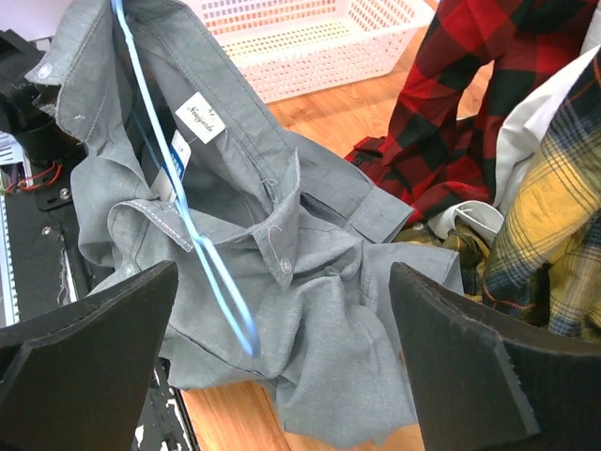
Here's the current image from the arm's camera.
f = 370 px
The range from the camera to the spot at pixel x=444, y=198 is 15.0 in.
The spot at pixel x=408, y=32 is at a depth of 20.2 in.
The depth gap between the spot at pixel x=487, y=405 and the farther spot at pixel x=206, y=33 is 7.4 in.
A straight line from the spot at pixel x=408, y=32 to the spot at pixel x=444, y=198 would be 11.0 in long.
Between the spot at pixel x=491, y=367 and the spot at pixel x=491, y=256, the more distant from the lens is the spot at pixel x=491, y=256.
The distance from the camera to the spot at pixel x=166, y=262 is 5.7 in.
